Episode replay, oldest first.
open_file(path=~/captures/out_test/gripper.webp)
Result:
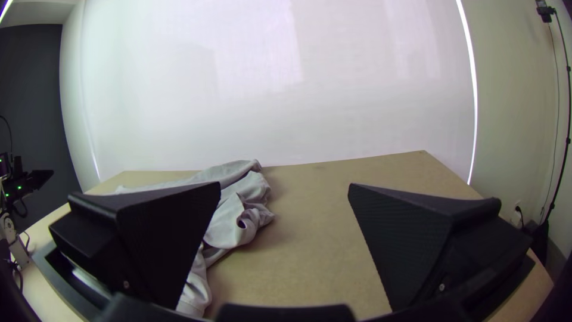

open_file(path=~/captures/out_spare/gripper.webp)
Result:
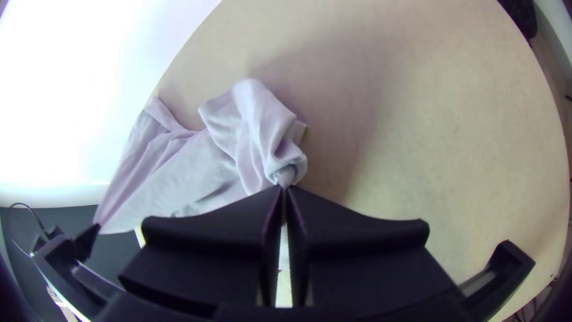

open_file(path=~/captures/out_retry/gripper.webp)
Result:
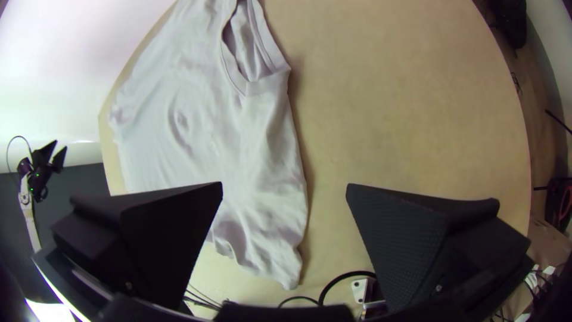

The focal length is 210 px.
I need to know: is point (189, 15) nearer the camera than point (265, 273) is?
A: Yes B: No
B: No
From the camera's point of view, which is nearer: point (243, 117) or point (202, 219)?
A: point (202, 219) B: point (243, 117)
A: point (202, 219)
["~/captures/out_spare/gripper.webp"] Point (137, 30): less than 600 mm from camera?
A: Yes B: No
A: Yes
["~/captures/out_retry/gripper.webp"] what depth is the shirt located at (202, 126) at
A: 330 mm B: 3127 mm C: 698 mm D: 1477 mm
A: 330 mm
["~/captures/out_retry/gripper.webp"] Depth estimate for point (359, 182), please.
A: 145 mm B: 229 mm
B: 229 mm
